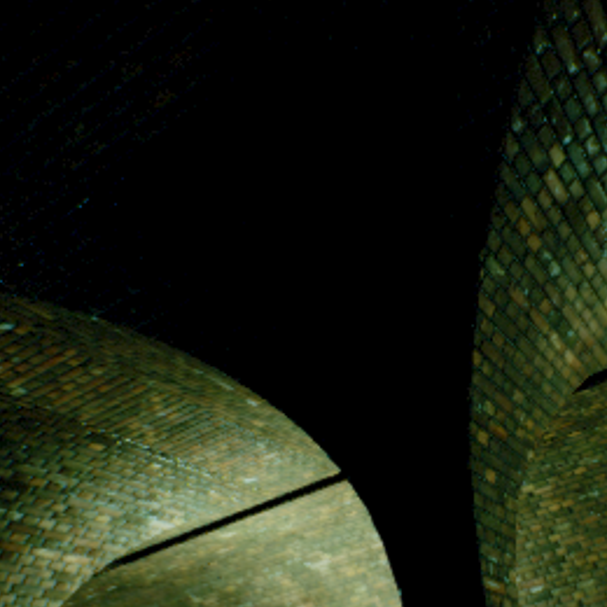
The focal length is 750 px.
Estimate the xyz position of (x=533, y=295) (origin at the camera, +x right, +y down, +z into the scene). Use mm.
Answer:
(1380, -42, 4373)

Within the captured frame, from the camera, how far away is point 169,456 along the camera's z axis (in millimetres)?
7043

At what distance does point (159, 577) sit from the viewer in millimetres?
9607

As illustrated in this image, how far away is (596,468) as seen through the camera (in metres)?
7.48

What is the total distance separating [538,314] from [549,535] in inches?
179

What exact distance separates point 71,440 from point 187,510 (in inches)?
65.3

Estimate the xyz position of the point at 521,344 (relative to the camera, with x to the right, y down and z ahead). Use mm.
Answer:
(1336, 253, 4429)

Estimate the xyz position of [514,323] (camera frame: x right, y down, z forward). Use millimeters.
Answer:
(1258, 124, 4327)

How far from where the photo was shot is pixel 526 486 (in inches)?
308

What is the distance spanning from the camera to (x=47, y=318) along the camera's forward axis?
5203mm

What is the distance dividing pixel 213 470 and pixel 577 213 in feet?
14.8

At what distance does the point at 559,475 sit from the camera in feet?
25.1

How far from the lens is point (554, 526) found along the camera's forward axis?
26.0ft

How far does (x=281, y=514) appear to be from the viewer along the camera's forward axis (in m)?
8.19

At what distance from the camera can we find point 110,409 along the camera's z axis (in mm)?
6292
